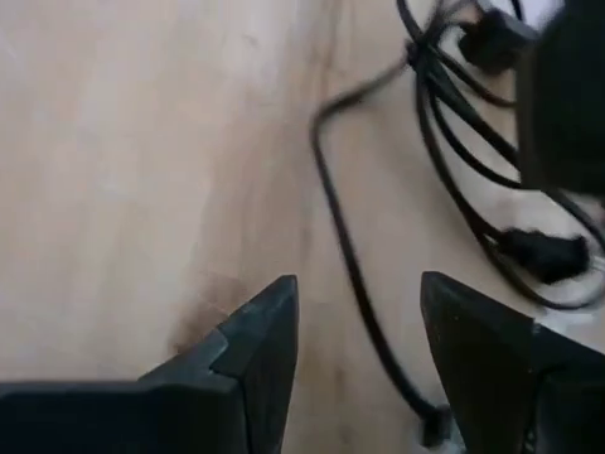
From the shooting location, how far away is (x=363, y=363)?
5.10 inches

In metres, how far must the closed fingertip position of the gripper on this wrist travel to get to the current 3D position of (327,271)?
0.029

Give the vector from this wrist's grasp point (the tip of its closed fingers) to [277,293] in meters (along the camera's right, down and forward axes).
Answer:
(-0.020, -0.004, -0.016)

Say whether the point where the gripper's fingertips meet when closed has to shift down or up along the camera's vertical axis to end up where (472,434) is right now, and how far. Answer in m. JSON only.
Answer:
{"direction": "down", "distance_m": 0.022}

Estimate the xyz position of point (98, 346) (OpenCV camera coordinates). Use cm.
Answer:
(-4.8, 2.8, 9.9)

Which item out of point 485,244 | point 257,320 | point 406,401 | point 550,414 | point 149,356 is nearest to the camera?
point 550,414

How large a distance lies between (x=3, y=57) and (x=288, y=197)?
0.293 ft

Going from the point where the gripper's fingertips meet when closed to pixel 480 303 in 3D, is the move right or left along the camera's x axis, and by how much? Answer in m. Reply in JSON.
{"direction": "right", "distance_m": 0.022}

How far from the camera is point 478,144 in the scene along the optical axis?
0.205 m

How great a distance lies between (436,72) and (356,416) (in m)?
0.163

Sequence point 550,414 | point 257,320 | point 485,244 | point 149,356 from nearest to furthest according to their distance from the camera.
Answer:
point 550,414 < point 257,320 < point 149,356 < point 485,244

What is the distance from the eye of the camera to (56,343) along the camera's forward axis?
3.76 inches

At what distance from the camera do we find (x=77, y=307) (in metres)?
0.100

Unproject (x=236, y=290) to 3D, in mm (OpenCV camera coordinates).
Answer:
(-19, 18, 120)

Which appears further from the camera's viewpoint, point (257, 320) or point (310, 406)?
point (310, 406)

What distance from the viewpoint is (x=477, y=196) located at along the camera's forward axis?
0.191m

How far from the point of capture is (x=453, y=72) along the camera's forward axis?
224mm

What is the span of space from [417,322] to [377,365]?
25 mm

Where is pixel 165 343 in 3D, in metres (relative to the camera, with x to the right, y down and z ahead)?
(-0.035, 0.030, 0.106)

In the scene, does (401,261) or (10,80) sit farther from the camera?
(401,261)

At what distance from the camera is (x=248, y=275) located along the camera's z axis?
124 millimetres

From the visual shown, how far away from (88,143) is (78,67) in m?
0.026

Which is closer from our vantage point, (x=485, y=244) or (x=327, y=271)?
(x=327, y=271)

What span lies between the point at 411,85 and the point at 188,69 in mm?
111

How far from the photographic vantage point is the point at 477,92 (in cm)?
22.6

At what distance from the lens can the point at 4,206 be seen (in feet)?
0.334

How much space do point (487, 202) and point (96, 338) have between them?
0.555ft
